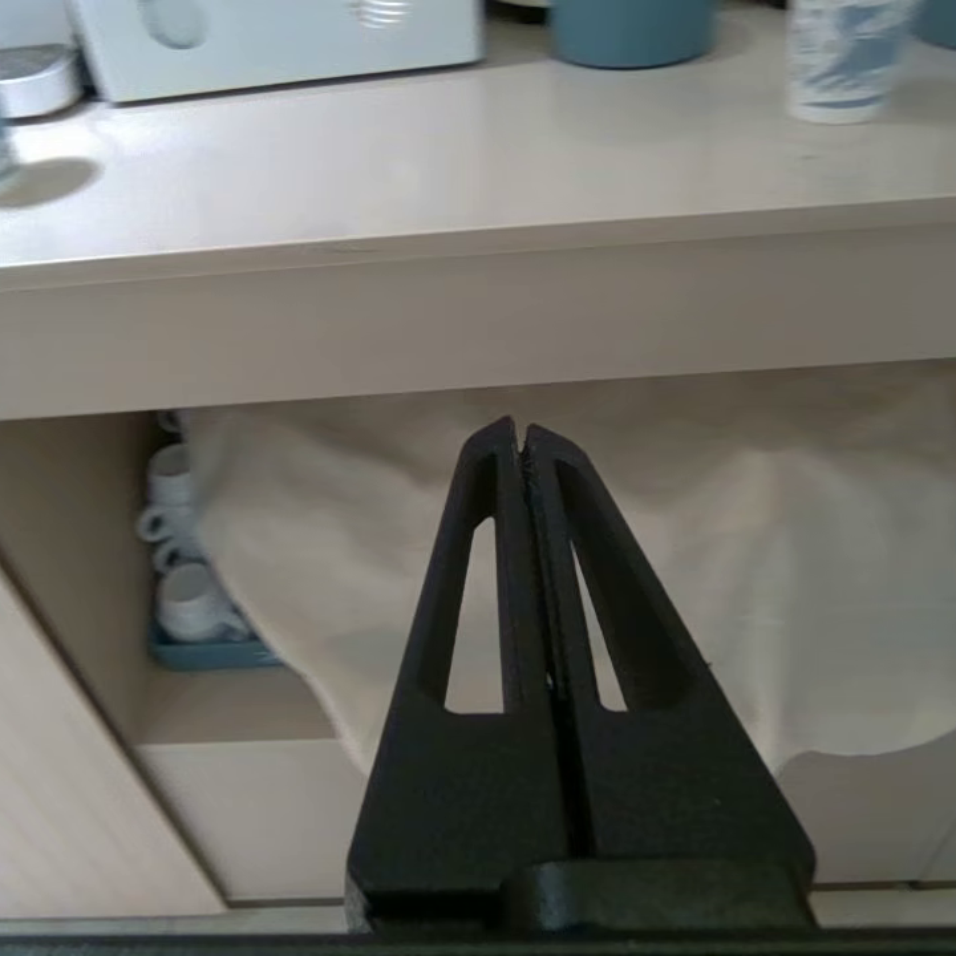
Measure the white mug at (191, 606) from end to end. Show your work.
Physical span: about 7.8 cm
Edges: (168, 571), (213, 639)
Span in the image = sqrt((213 - 168)^2 + (639 - 571)^2) = 82 px
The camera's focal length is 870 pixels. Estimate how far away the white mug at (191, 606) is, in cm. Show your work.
Depth = focal length * physical span / span in the image = 870 * 7.8 / 82 = 82.8 cm
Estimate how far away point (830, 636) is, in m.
0.741
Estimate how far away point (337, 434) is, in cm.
78.8
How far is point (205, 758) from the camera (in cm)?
81.3
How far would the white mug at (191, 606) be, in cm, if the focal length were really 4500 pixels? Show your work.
Depth = focal length * physical span / span in the image = 4500 * 7.8 / 82 = 428.0 cm
